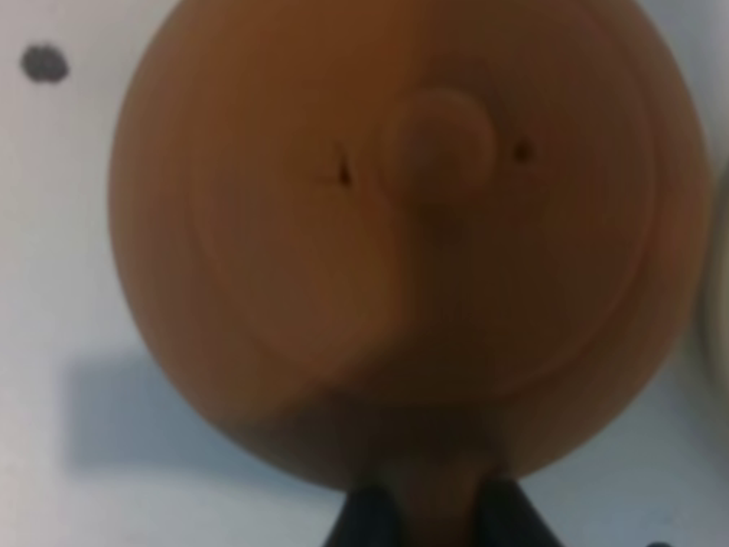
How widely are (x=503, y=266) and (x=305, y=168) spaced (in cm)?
3.3

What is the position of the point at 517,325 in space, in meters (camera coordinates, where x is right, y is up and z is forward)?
(0.023, -0.008, 0.131)

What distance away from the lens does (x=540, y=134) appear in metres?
0.134

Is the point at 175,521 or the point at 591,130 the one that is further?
the point at 175,521

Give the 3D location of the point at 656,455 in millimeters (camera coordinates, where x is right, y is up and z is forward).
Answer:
(63, -39, 187)

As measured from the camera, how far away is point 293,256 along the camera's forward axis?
128mm

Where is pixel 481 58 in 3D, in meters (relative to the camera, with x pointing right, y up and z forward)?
(0.018, 0.032, 0.132)

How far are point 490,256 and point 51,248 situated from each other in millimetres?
85

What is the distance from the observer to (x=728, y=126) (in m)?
0.188

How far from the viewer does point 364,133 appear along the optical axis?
0.129 m

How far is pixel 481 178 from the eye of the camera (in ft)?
0.429

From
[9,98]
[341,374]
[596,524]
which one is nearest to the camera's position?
[341,374]

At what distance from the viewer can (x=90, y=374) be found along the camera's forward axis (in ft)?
0.548

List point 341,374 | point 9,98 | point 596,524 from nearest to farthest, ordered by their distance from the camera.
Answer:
1. point 341,374
2. point 9,98
3. point 596,524

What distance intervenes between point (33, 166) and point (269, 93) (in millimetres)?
59

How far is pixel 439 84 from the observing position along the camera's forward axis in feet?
0.426

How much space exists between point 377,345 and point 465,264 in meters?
0.018

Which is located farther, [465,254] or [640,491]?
[640,491]

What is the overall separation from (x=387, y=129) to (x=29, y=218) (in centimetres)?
7.6

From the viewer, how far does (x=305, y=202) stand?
128 mm

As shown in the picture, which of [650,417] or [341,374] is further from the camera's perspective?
[650,417]

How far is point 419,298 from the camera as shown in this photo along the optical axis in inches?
5.04

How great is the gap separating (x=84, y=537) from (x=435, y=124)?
104mm
